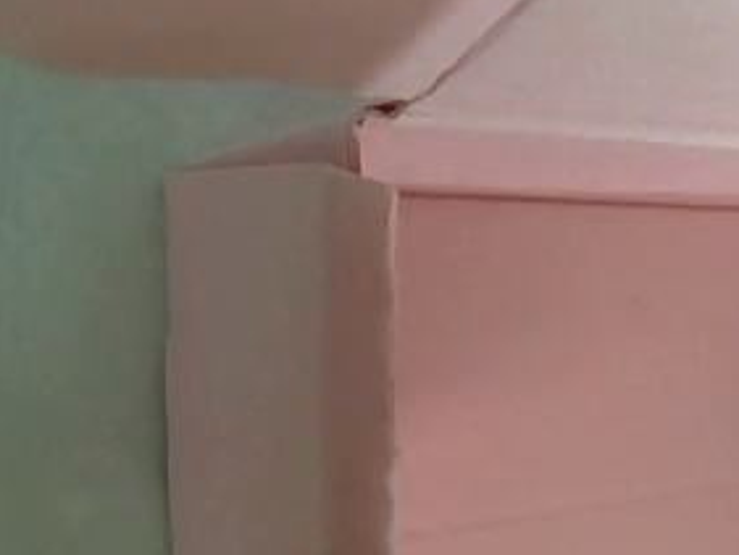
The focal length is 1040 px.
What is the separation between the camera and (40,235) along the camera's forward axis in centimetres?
10.5

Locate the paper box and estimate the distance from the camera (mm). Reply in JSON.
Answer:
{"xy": [669, 474], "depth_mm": 146}

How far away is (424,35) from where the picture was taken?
0.068 meters

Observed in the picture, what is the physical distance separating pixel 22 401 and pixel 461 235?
0.175 feet

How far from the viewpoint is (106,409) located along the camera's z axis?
0.360 ft

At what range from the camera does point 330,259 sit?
0.077 meters

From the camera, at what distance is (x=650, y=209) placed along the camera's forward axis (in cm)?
13.8

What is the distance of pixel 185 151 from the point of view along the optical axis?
0.364ft

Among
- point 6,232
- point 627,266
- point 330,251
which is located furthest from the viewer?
point 627,266

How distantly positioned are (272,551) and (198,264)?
29mm

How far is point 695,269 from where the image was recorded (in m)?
0.142

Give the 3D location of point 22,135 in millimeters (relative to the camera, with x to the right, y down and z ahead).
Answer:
(-33, -13, 103)

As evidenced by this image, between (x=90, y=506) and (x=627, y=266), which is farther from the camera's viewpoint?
(x=627, y=266)

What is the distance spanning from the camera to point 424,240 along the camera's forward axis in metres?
0.124

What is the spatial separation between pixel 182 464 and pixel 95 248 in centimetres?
2.4

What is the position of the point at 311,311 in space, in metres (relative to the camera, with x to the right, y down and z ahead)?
(-0.004, 0.003, 0.080)

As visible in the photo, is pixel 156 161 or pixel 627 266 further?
pixel 627 266
